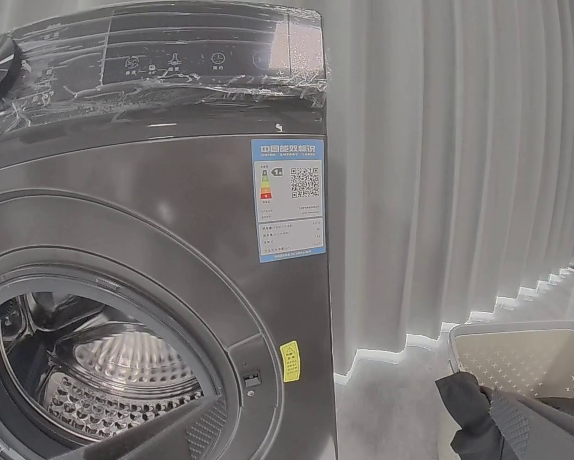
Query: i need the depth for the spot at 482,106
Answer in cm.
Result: Estimated at 82.1 centimetres.
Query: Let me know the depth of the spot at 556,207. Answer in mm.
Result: Close to 1118 millimetres.
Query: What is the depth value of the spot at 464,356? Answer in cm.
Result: About 50.9 centimetres from the camera.
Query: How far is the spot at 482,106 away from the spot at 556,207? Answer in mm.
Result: ~905 millimetres
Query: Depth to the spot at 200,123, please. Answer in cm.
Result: It's 22.3 centimetres away.
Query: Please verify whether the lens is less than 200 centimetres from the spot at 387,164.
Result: Yes.
